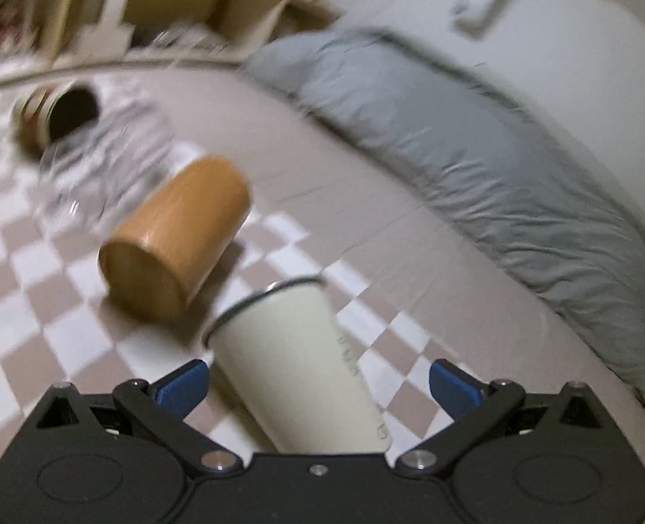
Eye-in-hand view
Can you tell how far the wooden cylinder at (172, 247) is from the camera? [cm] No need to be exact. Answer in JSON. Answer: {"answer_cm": 18}
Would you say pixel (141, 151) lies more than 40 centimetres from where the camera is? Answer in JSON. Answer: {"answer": false}
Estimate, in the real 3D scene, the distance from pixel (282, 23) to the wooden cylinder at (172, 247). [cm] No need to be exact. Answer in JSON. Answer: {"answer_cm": 117}
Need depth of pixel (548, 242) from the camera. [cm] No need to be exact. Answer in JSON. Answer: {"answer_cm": 74}
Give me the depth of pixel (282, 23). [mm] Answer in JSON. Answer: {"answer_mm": 989}
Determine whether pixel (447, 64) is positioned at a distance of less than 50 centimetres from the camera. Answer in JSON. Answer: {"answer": false}
